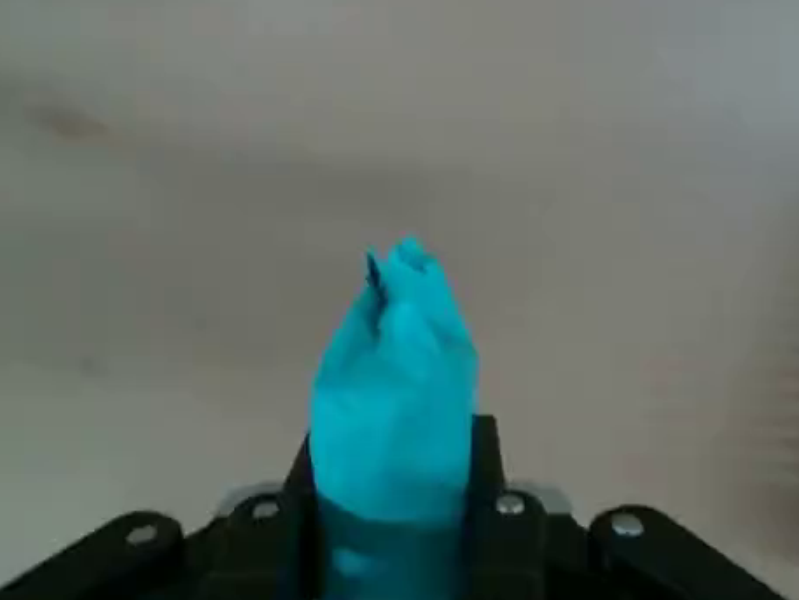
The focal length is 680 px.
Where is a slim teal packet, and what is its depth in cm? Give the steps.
Pixel: (399, 368)
Edges: (312, 424), (468, 436)
Span in pixels = sqrt((468 - 312)**2 + (436 - 424)**2) = 156 px
Actual span ~ 2.9 cm
Distance from the camera = focal length * actual span / span in pixels = 680 * 2.9 / 156 = 12.6 cm
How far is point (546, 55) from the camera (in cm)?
46.1
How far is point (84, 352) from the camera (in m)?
0.572
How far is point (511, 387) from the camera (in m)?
0.499
